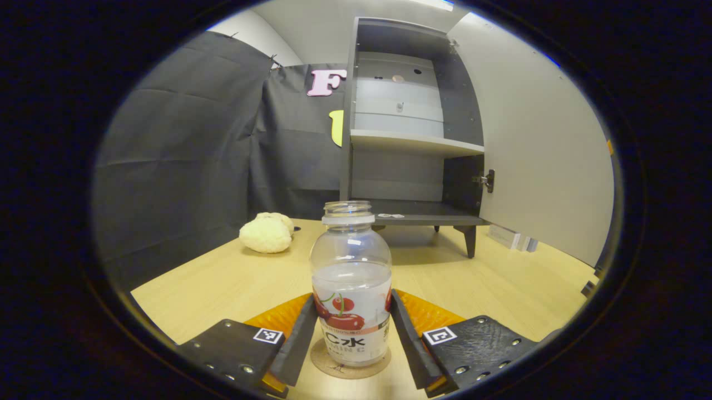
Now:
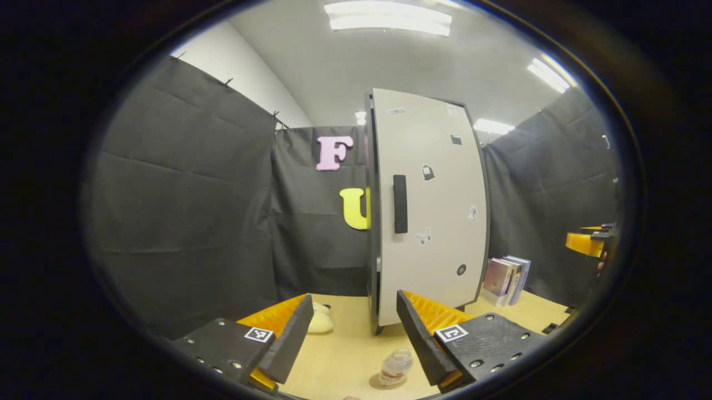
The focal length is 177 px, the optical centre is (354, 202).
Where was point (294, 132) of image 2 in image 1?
[289, 68]
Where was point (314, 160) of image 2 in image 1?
[306, 88]
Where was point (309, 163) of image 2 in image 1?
[301, 90]
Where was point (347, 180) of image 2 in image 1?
[338, 104]
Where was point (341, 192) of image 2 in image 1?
[331, 113]
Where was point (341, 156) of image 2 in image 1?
[334, 85]
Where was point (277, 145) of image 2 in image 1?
[271, 78]
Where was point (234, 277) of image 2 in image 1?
[203, 195]
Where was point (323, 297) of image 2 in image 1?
[297, 220]
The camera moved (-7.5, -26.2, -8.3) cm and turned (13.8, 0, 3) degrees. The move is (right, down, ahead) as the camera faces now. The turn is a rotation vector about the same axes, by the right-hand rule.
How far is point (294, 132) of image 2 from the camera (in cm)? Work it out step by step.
Match in image 1: (289, 68)
Lens distortion: too large to triangulate
Estimated depth ≈ 116.5 cm
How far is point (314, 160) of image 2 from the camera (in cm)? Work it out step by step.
Match in image 1: (306, 88)
Lens distortion: too large to triangulate
Estimated depth ≈ 113.6 cm
